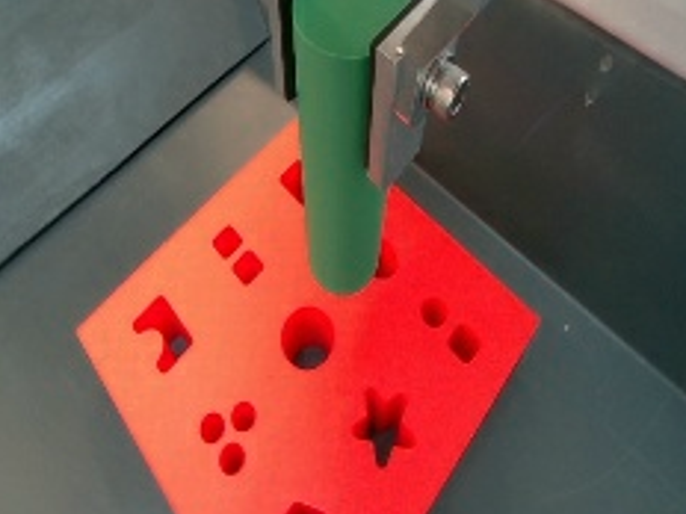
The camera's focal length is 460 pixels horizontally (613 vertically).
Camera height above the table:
339 millimeters.
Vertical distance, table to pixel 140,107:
19 millimeters.
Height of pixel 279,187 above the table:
49 millimeters.
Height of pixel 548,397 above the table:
0 millimeters.
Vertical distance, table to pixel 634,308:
24 millimeters.
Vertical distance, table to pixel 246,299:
49 millimeters.
